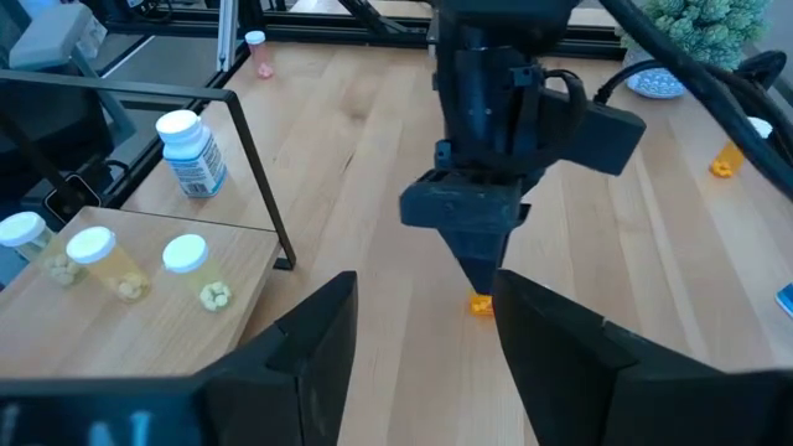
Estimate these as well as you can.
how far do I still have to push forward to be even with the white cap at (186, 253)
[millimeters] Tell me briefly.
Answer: 136 millimeters from the fingertips.
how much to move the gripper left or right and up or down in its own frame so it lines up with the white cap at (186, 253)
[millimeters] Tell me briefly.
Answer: You'd move 144 millimeters to the left and 54 millimeters down.
